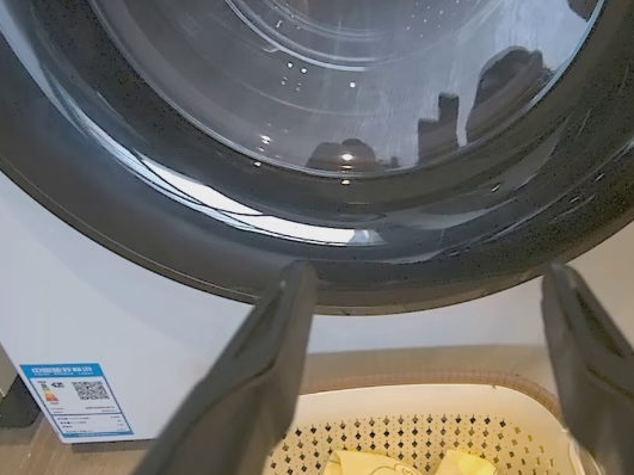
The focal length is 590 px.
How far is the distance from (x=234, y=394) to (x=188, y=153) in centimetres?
31.9

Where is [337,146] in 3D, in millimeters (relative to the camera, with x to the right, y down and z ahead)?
(13, -58, 381)

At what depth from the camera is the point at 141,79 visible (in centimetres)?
36.9

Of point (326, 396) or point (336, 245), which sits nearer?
point (336, 245)

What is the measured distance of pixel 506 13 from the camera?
31.9 centimetres

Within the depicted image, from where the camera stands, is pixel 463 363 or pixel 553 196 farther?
pixel 463 363

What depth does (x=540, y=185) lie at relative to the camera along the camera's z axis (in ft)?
1.16

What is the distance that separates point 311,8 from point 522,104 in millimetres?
139

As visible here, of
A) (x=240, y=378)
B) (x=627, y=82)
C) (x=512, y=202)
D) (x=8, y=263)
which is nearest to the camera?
(x=240, y=378)

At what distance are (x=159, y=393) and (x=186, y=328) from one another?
95 mm

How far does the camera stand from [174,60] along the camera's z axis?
36.9 centimetres

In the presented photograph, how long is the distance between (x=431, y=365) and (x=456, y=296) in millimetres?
141

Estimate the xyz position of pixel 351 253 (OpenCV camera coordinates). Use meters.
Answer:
(0.024, 0.011, 0.397)

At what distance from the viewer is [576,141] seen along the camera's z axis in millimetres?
333

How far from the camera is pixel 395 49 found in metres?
0.35

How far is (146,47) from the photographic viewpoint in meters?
0.36

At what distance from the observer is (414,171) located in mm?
374

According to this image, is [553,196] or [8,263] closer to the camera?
[553,196]

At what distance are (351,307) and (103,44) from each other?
0.23m

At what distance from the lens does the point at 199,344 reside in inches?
20.29

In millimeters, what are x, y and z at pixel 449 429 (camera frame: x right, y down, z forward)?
(114, 167, 504)

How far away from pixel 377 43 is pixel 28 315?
13.74 inches

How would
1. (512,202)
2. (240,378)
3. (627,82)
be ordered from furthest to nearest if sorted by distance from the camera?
1. (512,202)
2. (627,82)
3. (240,378)
